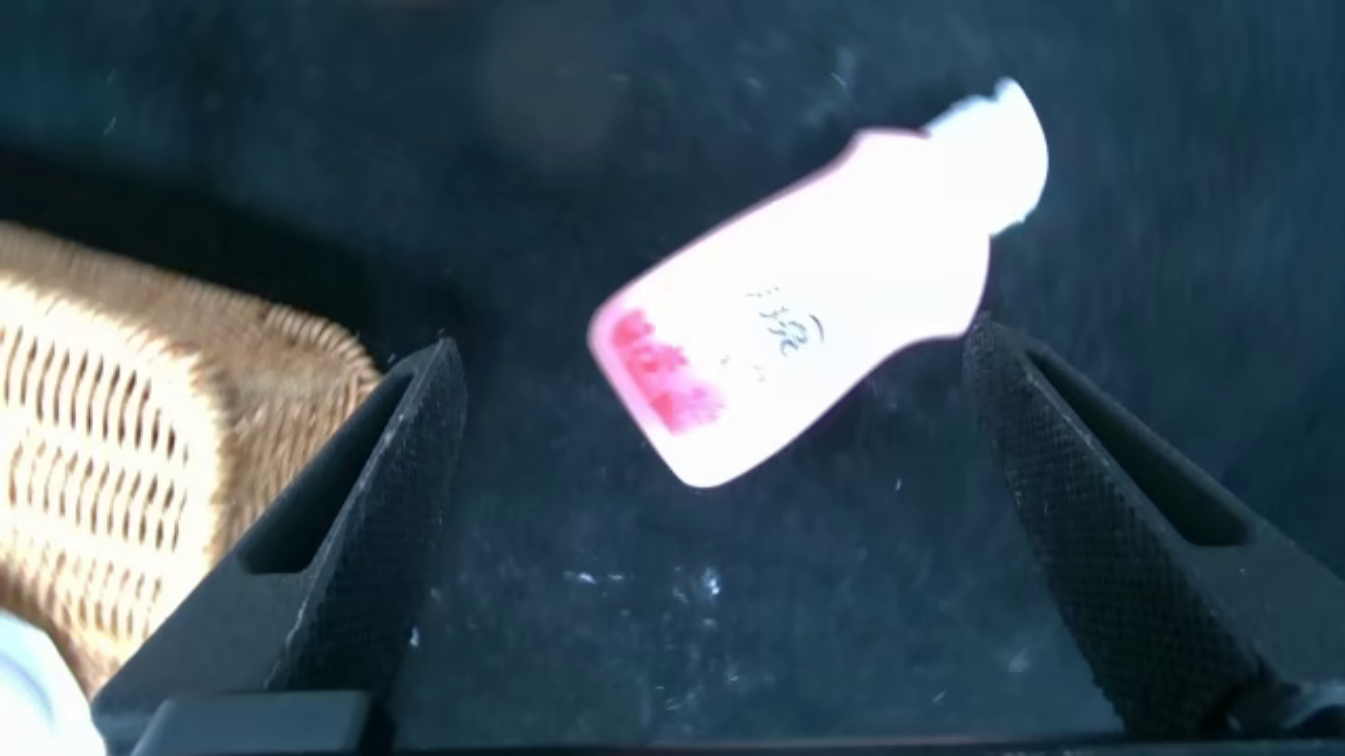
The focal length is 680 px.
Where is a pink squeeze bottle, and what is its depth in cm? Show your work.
Location: (740, 337)
Edges: (631, 414), (1045, 145)
Span in the image = sqrt((1045 - 631)^2 + (414 - 145)^2) = 494 px
Physical span: about 11.8 cm
Distance from the camera = focal length * physical span / span in the image = 680 * 11.8 / 494 = 16.2 cm
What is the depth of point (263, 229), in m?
0.20
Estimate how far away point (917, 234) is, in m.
0.16
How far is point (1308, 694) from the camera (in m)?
0.06
